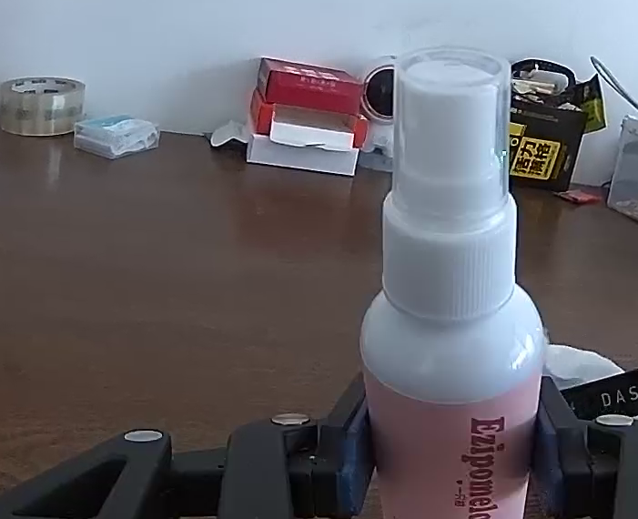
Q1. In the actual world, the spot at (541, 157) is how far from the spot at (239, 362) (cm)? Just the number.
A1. 59.3

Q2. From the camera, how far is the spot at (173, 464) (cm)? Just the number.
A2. 9.8

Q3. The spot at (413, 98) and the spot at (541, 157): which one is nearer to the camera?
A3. spot at (413, 98)

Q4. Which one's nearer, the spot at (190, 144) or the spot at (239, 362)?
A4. spot at (239, 362)

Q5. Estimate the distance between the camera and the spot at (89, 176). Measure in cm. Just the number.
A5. 58.9

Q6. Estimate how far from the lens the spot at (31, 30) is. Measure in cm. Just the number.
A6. 70.6

